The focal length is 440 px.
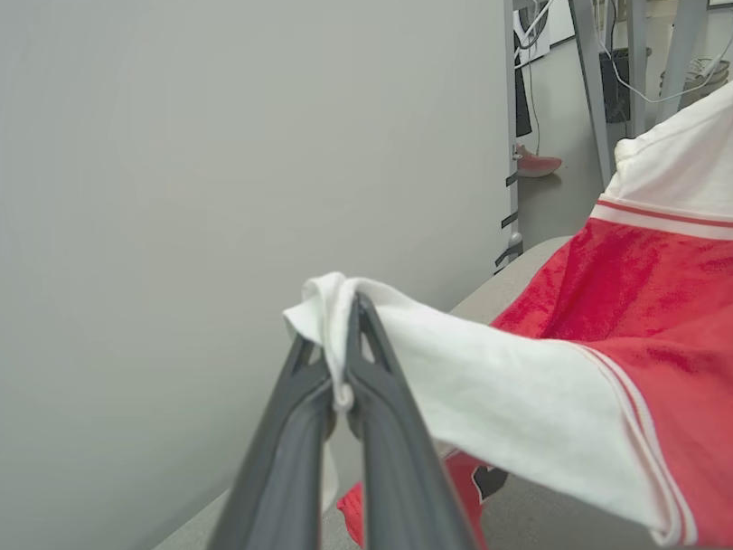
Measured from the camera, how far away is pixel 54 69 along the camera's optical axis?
350 mm

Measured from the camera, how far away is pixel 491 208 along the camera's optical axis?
91.8 cm

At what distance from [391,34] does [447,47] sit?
0.402ft

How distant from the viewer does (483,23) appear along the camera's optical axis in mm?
755

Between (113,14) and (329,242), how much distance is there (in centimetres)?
39.6

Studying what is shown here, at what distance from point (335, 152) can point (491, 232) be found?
1.440 feet

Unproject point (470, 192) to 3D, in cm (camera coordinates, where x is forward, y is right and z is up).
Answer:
(86.2, 19.7, 15.9)

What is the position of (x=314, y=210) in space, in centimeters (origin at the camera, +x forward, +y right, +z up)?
(63.4, -7.5, 9.5)

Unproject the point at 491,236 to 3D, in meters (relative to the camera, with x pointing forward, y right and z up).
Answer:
(0.947, 0.259, 0.081)

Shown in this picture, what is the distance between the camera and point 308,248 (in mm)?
641

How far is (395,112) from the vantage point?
688 millimetres

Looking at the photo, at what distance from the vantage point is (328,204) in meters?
0.655

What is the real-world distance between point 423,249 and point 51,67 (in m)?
0.616

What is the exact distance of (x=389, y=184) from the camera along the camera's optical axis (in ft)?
2.373

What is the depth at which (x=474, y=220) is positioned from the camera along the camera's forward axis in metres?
0.895

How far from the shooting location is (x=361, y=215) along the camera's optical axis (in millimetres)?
703
